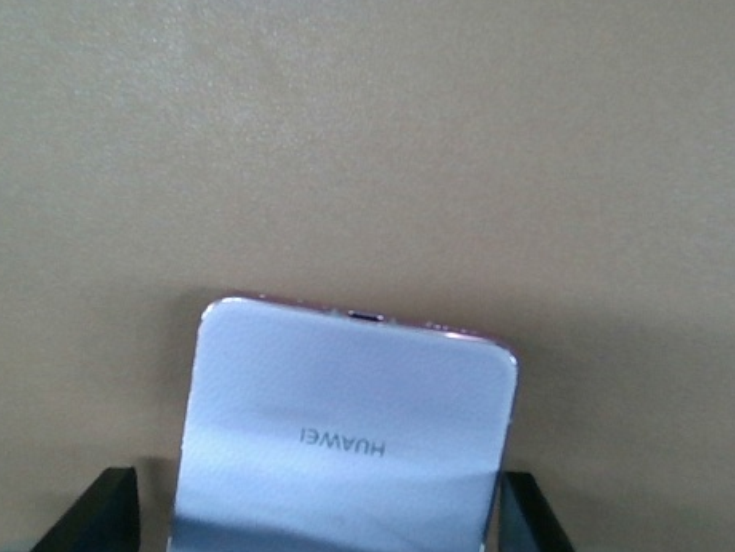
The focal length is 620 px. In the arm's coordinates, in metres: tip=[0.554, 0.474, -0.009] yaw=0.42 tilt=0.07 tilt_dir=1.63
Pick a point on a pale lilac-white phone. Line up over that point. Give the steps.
Pale lilac-white phone: pixel (345, 434)
Spot straight below the gripper: (324, 487)
Error right in the picture ~ 0.005 m
Error up in the picture ~ 0.022 m
Picture right, in the arm's axes = (cos(yaw), sin(yaw)) = (cos(0.42), sin(0.42)) = (0.913, 0.408)
Picture up, in the arm's axes = (-sin(yaw), cos(yaw)) = (-0.408, 0.913)
Move = error right * picture right + error up * picture up = 0.005 * (0.913, 0.408) + 0.022 * (-0.408, 0.913) = (-0.004, 0.022) m
Goal = tip + move = (0.554, 0.474) + (-0.004, 0.022) = (0.550, 0.496) m
Length of the move = sqrt((-0.004)**2 + 0.022**2) = 0.022 m
Lined up before the move (within 0.02 m)? 0.022 >= 0.02, so no
